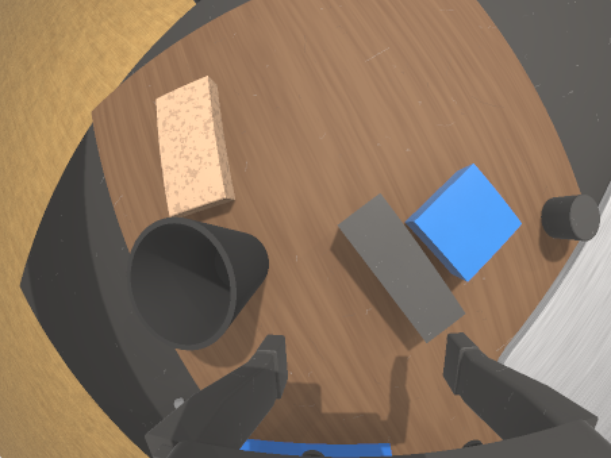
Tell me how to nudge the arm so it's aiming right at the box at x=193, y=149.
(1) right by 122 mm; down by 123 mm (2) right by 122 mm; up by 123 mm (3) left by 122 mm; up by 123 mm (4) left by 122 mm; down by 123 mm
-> (3)
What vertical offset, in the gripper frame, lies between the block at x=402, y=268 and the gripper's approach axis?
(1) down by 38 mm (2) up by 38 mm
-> (2)
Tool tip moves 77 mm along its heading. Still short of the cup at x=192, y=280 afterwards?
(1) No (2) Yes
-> (1)
